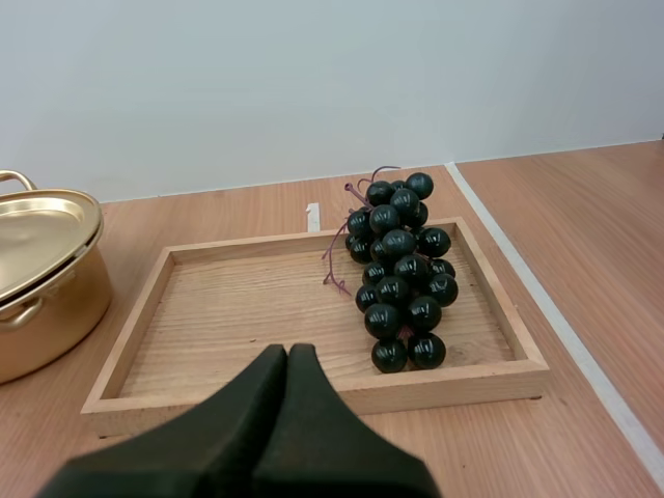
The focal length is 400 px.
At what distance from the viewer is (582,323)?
0.884 feet

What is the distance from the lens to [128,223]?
438 mm

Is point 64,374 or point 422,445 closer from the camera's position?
point 422,445

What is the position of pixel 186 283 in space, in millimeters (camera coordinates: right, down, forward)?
(-122, 25, 330)

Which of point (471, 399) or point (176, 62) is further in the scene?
point (176, 62)

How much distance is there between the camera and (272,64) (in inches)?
15.84

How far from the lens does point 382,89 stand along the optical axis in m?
0.425

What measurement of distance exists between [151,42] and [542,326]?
16.53 inches

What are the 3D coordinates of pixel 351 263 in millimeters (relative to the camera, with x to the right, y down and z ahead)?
(14, 8, 331)

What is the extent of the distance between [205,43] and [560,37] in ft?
1.169

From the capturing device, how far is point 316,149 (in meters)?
0.461

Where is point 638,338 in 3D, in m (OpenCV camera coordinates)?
(0.195, 0.055, 0.255)

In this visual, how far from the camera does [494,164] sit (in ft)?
1.533

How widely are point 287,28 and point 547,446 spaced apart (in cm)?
39.5

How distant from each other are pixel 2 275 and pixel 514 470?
321mm

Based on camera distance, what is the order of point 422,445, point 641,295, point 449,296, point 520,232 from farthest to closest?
1. point 520,232
2. point 641,295
3. point 449,296
4. point 422,445

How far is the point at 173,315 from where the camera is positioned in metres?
0.301

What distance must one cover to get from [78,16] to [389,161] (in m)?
0.337

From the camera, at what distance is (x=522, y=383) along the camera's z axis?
0.728ft

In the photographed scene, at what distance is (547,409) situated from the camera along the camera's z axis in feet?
0.731

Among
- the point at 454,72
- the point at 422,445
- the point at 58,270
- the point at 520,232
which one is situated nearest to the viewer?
the point at 422,445

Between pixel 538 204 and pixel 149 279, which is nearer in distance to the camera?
pixel 149 279

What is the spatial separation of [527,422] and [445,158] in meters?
0.332
